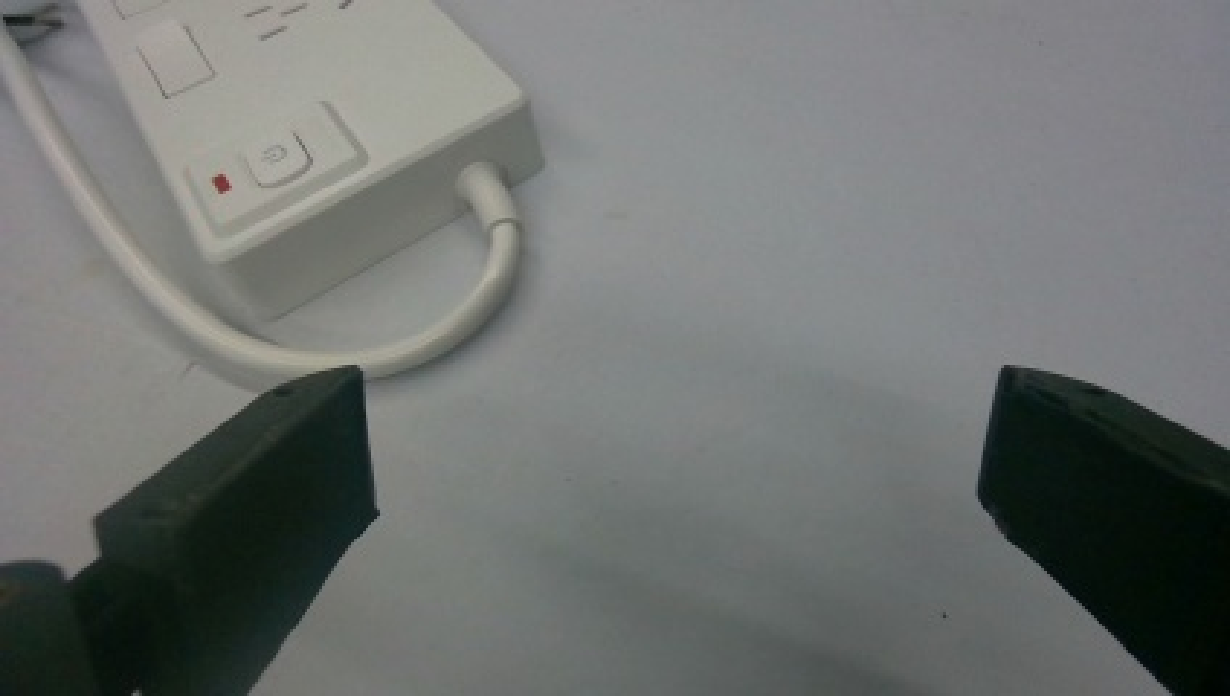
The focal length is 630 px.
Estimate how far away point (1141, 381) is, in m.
0.14
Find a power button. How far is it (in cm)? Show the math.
Pixel: (274, 155)
Opposite edges: (253, 171), (302, 146)
Span in the image = √((302 - 253)² + (171 - 146)²) = 55 px
Actual span ≈ 1.3 cm
Distance from the camera = focal length × actual span / span in the image = 630 × 1.3 / 55 = 14.9 cm
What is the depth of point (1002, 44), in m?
0.20
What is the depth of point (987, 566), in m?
0.12
